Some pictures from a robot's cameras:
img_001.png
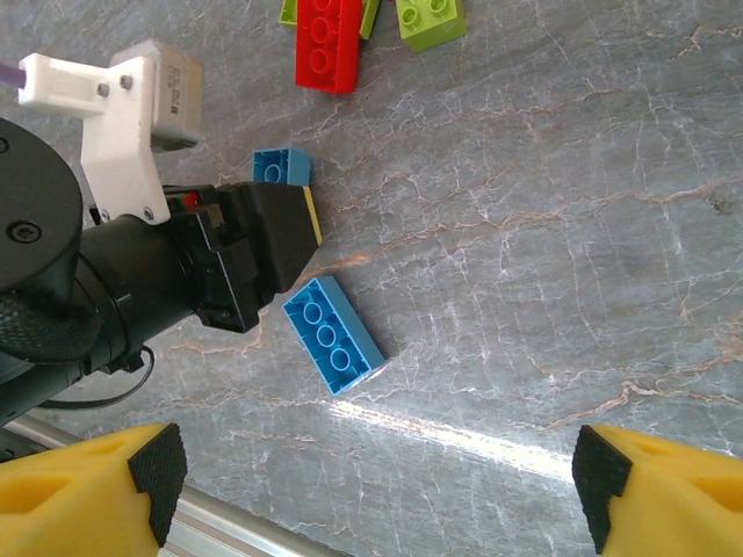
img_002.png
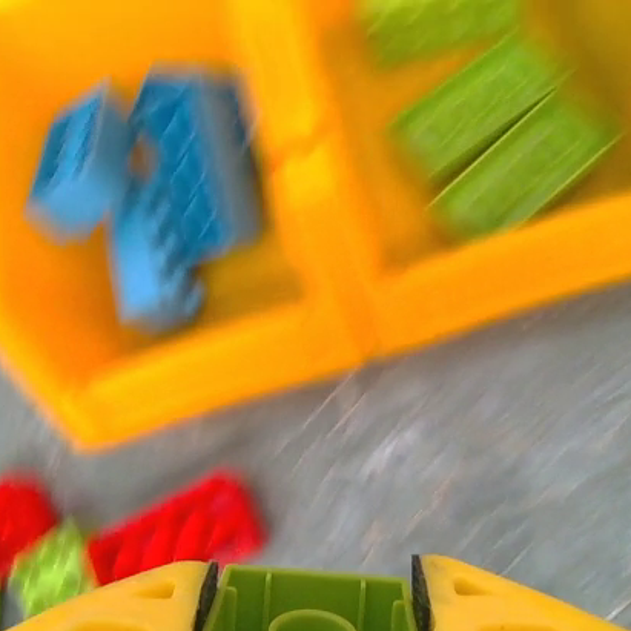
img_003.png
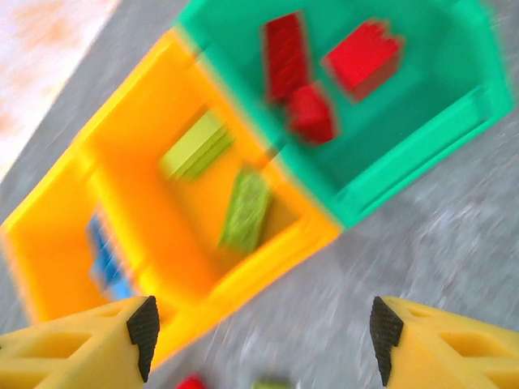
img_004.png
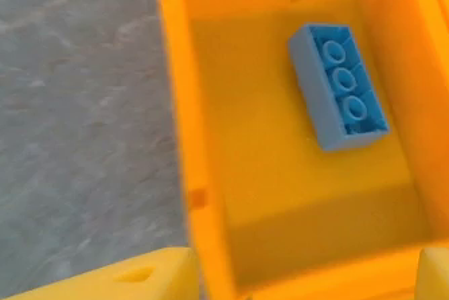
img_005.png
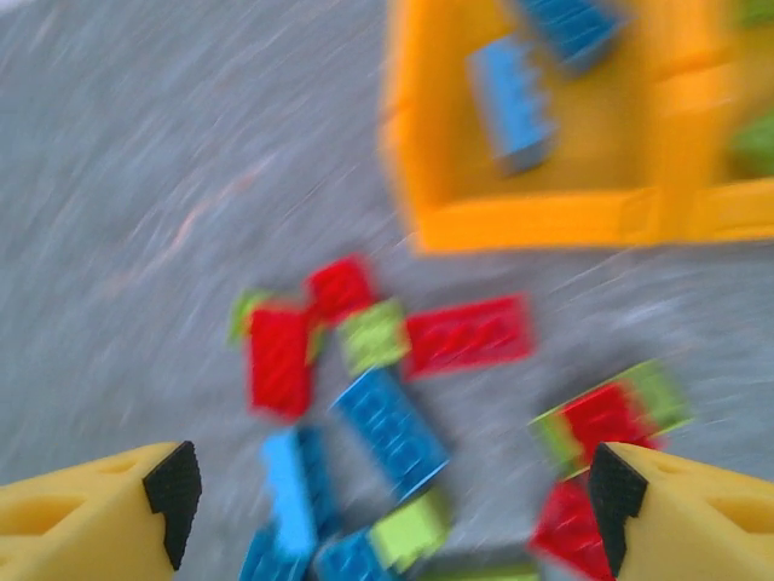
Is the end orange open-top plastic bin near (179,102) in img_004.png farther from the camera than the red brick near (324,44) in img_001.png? Nope.
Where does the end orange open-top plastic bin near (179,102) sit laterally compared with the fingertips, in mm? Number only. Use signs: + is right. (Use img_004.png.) -49
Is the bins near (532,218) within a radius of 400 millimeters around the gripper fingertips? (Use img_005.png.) Yep.
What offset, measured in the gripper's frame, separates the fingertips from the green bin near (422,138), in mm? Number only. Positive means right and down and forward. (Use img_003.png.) +92, -20, +110
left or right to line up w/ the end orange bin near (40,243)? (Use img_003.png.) left
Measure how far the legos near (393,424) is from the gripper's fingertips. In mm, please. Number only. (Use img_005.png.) 163
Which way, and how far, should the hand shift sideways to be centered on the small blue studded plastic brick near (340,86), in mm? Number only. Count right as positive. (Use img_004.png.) +16
